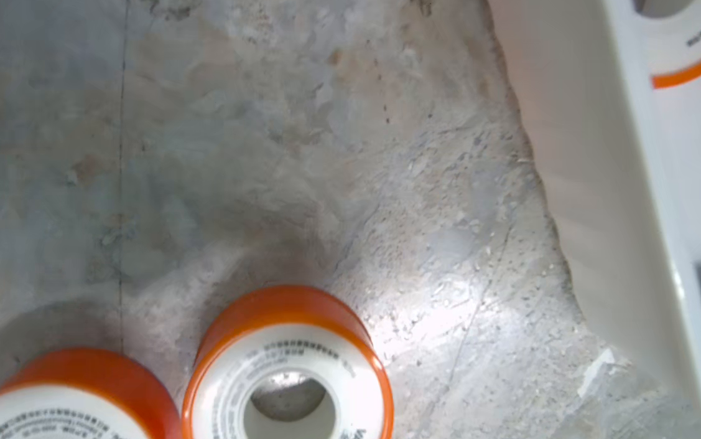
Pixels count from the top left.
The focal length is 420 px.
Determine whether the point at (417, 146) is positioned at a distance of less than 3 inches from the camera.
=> no
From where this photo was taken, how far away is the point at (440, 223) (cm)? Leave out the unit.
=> 16.6
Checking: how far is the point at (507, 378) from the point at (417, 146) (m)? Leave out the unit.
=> 0.099
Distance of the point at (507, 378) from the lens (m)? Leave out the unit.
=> 0.180
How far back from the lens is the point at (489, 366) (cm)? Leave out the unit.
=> 17.8
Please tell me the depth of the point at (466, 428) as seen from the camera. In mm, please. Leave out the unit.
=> 181
